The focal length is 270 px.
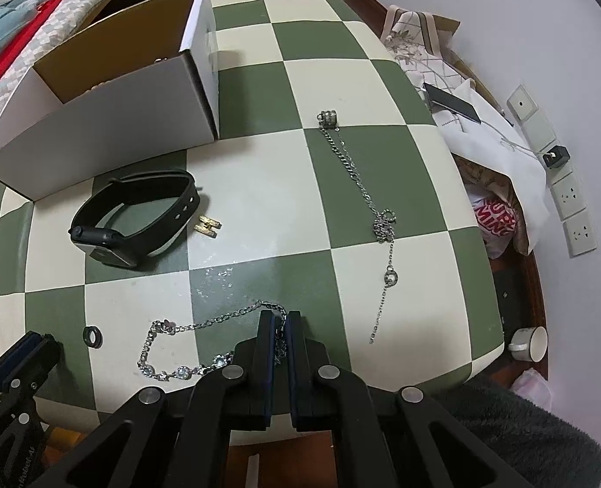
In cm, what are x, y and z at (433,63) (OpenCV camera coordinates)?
(38.7, -50.7, 56.4)

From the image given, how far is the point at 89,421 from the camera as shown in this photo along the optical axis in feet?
0.334

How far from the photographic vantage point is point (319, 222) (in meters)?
0.146

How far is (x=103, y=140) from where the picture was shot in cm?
12.2

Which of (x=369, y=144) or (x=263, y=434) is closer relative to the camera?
(x=263, y=434)

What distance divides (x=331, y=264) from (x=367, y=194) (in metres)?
0.047

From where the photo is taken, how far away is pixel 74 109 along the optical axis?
0.090 metres

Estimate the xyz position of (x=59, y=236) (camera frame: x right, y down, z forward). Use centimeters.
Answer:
(-17.2, -0.7, 13.5)

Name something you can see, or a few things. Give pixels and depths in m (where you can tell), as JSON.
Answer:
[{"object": "thin silver chain necklace", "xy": [362, 185]}, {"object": "silver bracelet", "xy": [183, 372]}, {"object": "phone", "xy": [452, 103], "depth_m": 0.503}, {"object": "white cup", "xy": [530, 344]}]

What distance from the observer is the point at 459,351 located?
0.421 feet

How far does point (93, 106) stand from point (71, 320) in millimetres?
131

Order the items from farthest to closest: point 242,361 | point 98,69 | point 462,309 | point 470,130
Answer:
point 470,130 → point 98,69 → point 462,309 → point 242,361

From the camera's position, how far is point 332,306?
0.438 ft

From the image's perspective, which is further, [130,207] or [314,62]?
[314,62]

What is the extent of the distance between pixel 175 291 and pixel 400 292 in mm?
121

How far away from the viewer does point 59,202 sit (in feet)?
0.468

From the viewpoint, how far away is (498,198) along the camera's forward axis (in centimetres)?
44.4

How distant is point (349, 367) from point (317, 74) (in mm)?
203
